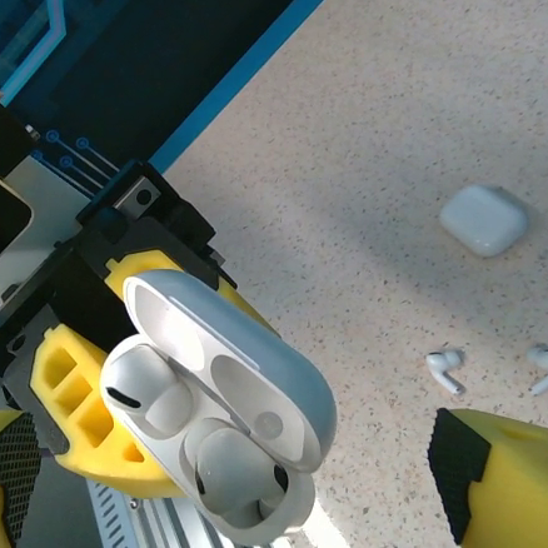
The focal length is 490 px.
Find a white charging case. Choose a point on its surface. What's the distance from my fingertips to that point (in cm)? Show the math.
Where the fingertips would meet: at (233, 434), depth ≈ 9.3 cm
White charging case: at (250, 382), depth ≈ 9.7 cm
Forward = object depth − fingertip depth = 9.7 − 9.3 = 0.4 cm
Right of the fingertips ≈ 0.4 cm
Down from the fingertips ≈ -0.9 cm
Total distance = √(forward² + right² + down²) = √(0.4² + 0.4² + (-0.9)²) = 1.1 cm
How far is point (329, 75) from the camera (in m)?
0.58
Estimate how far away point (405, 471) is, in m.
0.34
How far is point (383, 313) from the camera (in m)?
0.40
